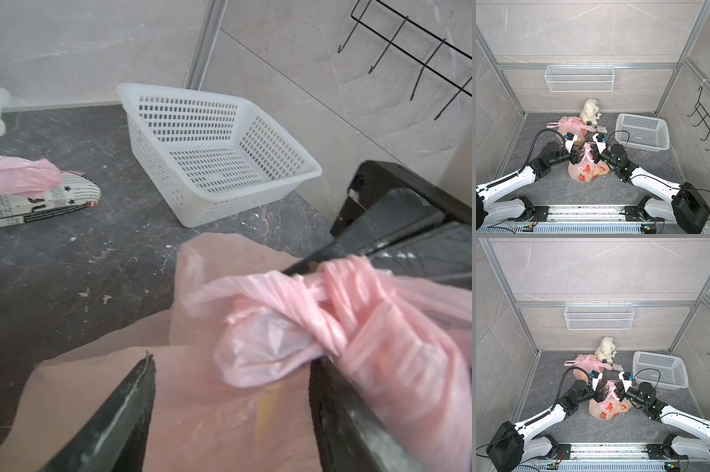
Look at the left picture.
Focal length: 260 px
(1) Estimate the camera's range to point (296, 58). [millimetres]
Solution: 605mm
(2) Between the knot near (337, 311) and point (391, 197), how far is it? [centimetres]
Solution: 5.6cm
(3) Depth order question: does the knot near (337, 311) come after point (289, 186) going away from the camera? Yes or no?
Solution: No
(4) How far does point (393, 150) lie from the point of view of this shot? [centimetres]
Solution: 57.7cm
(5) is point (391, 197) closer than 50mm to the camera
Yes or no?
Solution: No
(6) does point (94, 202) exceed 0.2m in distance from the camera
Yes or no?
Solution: Yes
